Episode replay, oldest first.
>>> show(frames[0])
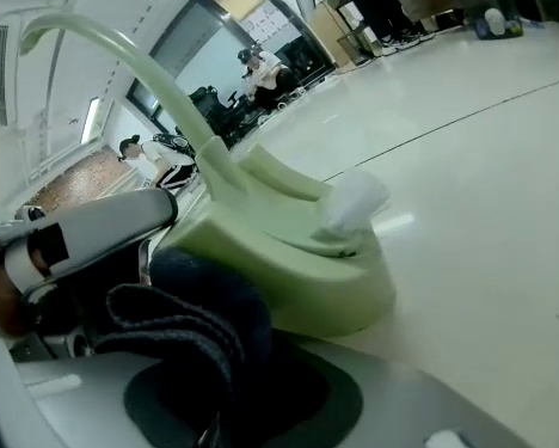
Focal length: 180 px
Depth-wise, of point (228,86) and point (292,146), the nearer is point (292,146).
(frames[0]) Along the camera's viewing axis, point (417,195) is 14 cm out.
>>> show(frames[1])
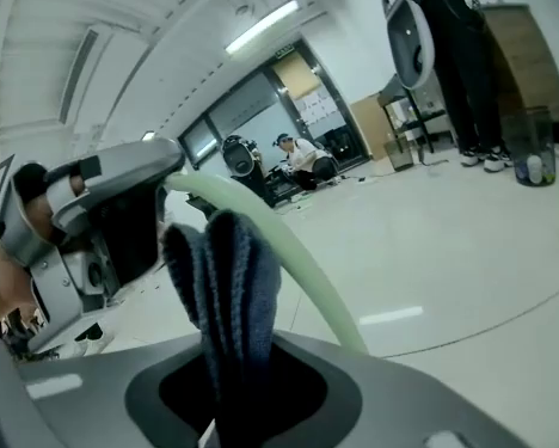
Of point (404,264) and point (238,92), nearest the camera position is point (404,264).
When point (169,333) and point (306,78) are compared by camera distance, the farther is point (306,78).
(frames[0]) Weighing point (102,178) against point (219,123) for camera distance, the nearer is point (219,123).
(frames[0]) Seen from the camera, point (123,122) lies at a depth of 293 cm.
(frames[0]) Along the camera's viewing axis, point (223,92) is 289 cm out.
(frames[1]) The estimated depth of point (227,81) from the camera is 307 cm.
